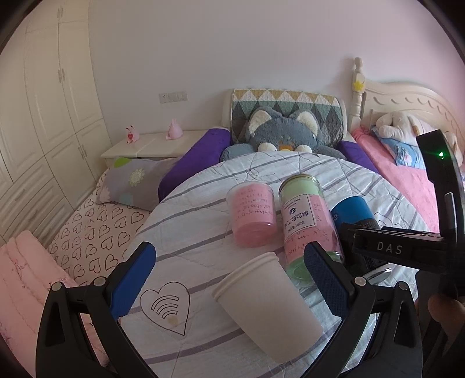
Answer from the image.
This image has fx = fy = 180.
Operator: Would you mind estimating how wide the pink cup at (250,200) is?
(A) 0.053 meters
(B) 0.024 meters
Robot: A
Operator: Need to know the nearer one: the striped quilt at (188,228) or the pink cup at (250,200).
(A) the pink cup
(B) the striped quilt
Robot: A
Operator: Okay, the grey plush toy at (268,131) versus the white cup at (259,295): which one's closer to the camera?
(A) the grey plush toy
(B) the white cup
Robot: B
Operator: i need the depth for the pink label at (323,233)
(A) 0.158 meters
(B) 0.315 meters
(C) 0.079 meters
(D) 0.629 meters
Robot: A
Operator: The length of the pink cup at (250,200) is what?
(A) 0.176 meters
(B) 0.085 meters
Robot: B
